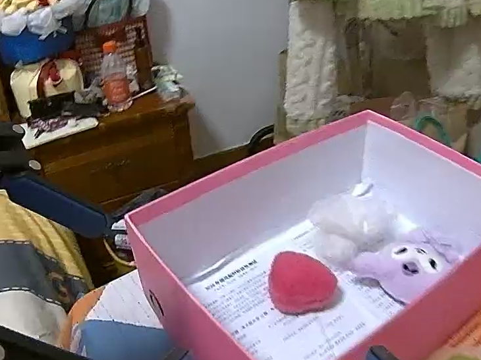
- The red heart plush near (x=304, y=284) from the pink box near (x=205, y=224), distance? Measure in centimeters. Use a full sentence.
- The red heart plush near (x=304, y=284) and the pink box near (x=205, y=224) are 10.3 centimeters apart.
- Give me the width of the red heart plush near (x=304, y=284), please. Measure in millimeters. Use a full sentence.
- To fit around the red heart plush near (x=304, y=284), the fingers should spread 60 millimeters.
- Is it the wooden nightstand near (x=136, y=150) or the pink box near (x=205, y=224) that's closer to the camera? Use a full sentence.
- Out of the wooden nightstand near (x=136, y=150) and the pink box near (x=205, y=224), closest to the camera is the pink box.
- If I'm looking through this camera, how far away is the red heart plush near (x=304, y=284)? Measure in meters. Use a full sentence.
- The distance between the lens and the red heart plush near (x=304, y=284) is 0.419 meters.
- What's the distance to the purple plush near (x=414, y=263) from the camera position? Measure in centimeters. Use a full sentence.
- The camera sees the purple plush near (x=414, y=263) at a depth of 42.8 centimeters.
